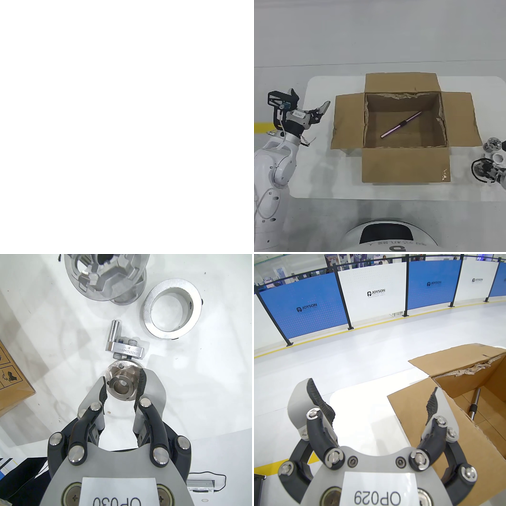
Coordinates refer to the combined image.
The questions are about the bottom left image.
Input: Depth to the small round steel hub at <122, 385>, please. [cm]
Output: 13cm
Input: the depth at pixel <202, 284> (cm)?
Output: 9cm
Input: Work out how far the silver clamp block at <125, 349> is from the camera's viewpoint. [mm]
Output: 115mm
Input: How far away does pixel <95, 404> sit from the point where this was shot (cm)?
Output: 9cm
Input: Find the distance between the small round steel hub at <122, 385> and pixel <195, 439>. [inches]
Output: 5in
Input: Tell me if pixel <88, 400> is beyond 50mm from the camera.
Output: Yes
